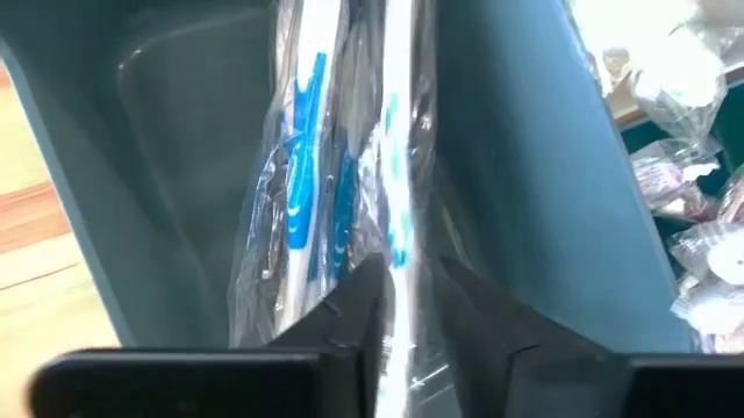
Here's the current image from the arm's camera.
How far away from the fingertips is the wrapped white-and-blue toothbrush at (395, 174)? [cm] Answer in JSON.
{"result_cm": 3.2}
